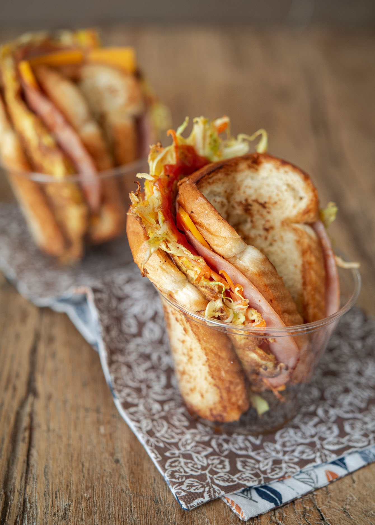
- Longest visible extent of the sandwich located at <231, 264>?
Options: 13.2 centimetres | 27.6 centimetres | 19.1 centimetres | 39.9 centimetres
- 13.2 centimetres
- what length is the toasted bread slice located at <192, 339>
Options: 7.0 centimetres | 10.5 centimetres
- 10.5 centimetres
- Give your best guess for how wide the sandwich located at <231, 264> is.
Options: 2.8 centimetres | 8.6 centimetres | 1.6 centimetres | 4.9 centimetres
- 8.6 centimetres
